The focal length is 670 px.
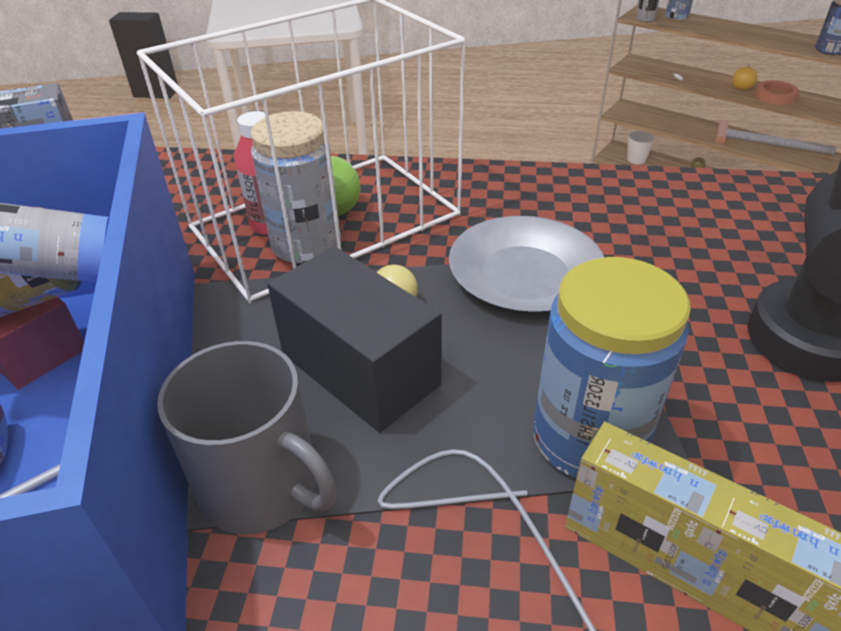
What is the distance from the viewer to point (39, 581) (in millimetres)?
305

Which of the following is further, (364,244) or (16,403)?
(364,244)

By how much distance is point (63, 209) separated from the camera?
1.898 feet

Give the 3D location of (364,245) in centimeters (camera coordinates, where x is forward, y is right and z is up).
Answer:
(69.7, -5.9, 7.3)

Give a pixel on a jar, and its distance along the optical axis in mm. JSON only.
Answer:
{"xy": [296, 183], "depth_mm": 603}

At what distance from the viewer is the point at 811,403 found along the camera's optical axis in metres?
0.528

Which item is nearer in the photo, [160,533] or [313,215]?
[160,533]

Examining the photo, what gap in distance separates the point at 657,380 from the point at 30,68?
10.195 ft

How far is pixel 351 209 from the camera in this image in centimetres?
74.8

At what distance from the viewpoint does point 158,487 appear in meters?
0.401

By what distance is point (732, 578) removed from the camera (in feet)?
1.249

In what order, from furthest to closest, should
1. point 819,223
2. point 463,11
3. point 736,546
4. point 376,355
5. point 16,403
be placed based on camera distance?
point 463,11
point 16,403
point 819,223
point 376,355
point 736,546

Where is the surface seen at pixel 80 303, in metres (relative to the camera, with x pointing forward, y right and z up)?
(0.630, -0.322, 0.011)

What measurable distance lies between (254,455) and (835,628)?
33.4 cm

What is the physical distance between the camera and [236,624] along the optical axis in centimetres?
40.8

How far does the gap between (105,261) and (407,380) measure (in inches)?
8.76

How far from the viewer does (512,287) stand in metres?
0.631

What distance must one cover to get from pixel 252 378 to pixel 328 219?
22.8 cm
